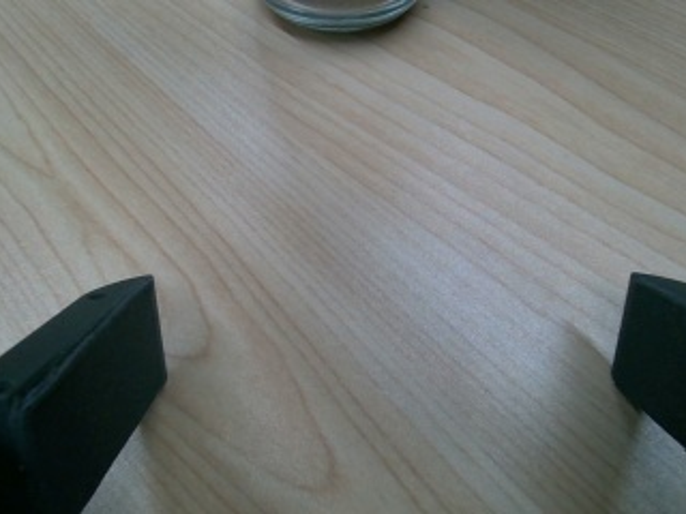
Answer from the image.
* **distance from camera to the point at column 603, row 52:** 18.2 centimeters
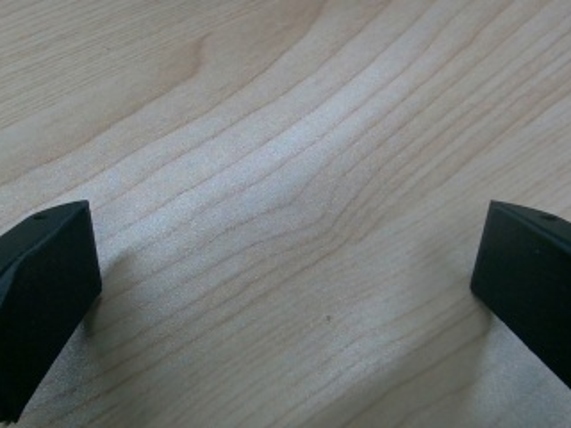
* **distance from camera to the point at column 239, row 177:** 14.3 centimeters
